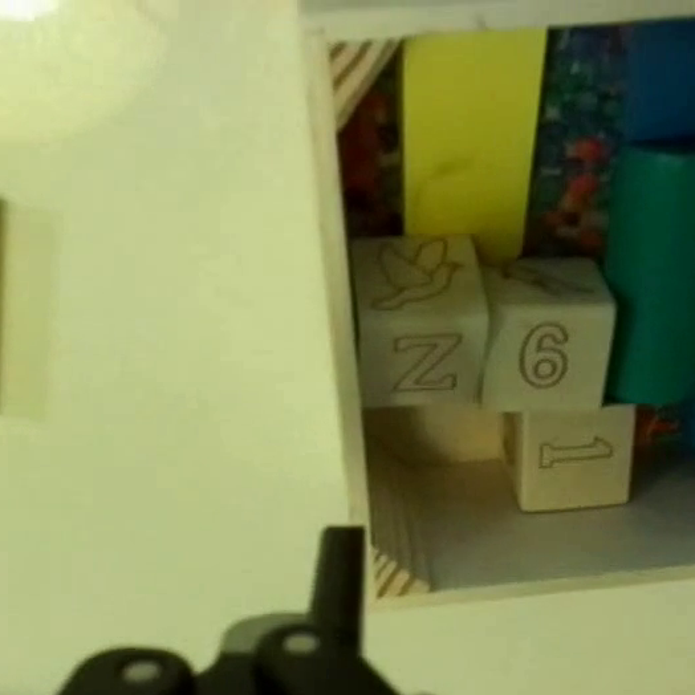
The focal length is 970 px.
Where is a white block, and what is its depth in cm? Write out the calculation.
Pixel: (413, 273)
Opposite edges: (416, 236), (425, 403)
Size in pixels = sqrt((425 - 416)^2 + (403 - 236)^2) = 167 px
True size: about 4.0 cm
Distance from the camera = focal length * true size / size in pixels = 970 * 4.0 / 167 = 23.2 cm
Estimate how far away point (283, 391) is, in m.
0.268
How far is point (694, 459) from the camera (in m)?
0.261
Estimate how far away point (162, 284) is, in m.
0.249
